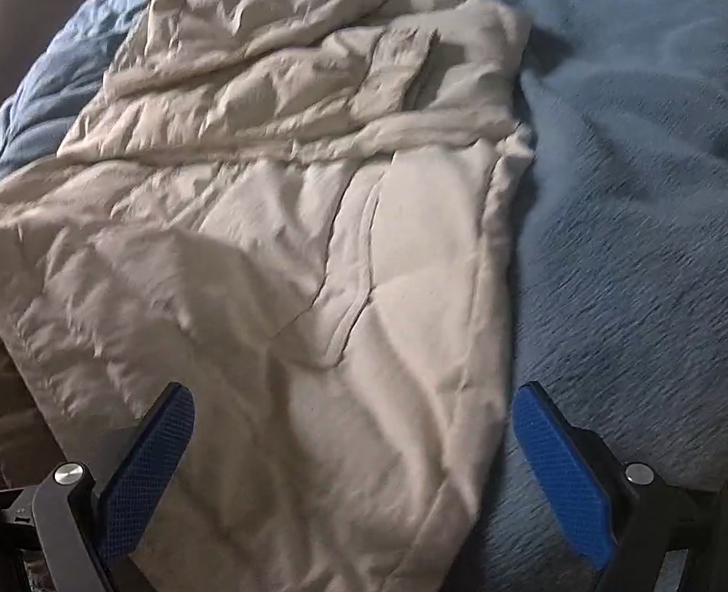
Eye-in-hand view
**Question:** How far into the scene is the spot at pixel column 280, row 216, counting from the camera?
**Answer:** 0.274 meters, roughly.

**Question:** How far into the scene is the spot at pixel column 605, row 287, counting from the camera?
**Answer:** 0.134 meters, roughly.

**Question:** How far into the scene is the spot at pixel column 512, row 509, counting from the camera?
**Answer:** 0.117 meters, roughly.

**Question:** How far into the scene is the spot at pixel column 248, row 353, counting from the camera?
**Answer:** 0.162 meters, roughly.

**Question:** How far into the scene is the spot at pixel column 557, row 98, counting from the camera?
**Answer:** 0.267 meters, roughly.

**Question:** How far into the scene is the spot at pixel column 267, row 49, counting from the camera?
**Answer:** 0.363 meters, roughly.

